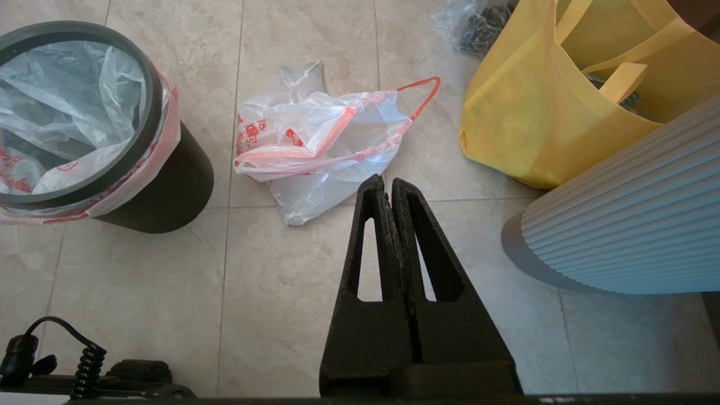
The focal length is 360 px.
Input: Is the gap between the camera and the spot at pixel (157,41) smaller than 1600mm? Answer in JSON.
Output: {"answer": true}
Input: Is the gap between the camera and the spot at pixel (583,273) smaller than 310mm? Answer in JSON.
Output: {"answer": false}
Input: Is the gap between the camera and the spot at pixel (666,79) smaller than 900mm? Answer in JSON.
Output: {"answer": true}
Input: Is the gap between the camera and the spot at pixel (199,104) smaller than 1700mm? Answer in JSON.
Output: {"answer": true}
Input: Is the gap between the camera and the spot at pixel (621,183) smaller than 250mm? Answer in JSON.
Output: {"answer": false}
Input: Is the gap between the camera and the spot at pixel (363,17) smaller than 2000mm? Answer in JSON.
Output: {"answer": true}
